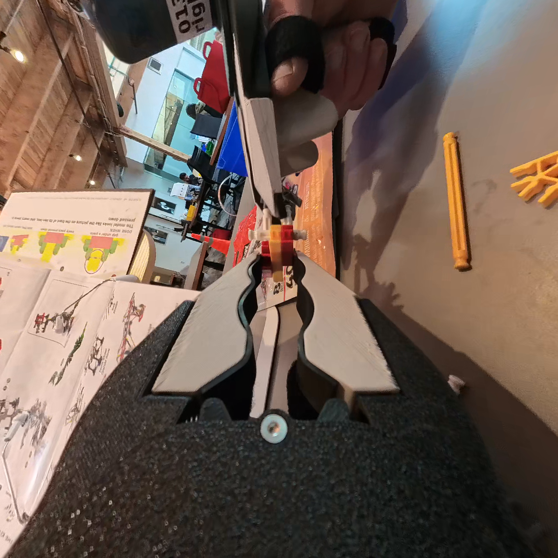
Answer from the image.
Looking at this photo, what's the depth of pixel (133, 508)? 4.1 centimeters
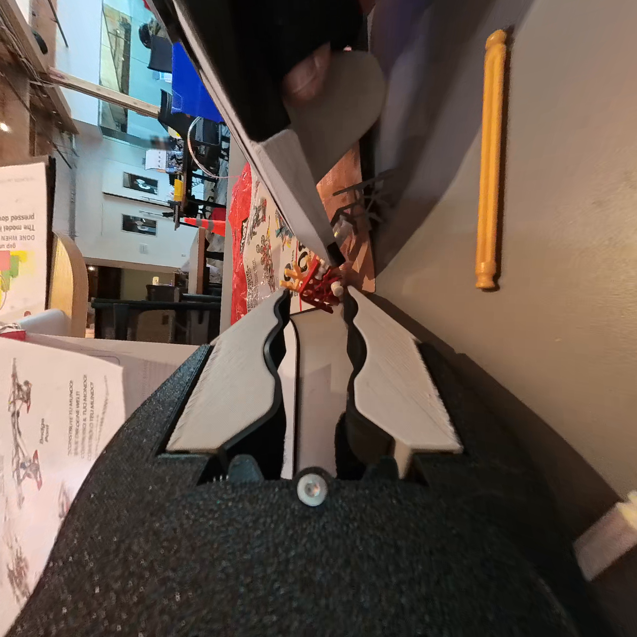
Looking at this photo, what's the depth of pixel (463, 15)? 10.8 centimeters
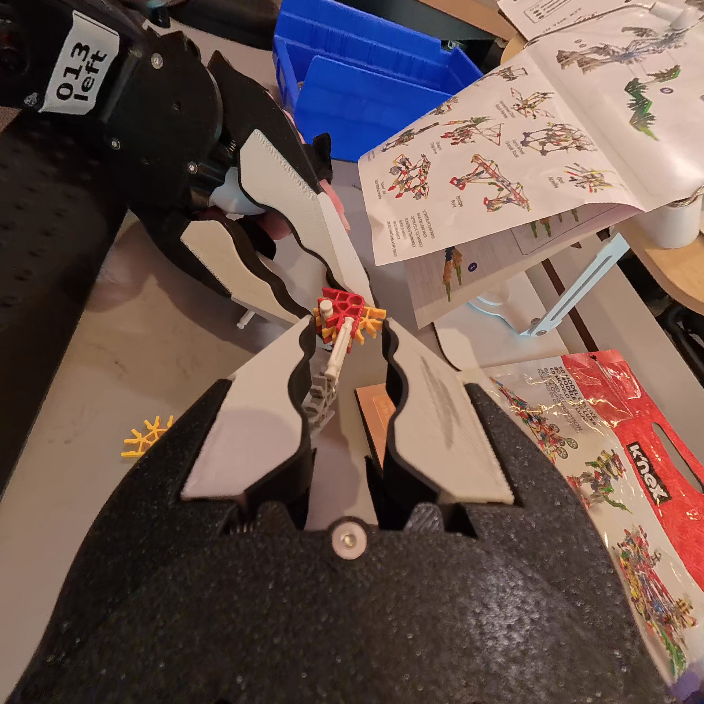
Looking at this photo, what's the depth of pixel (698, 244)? 15.5 centimeters
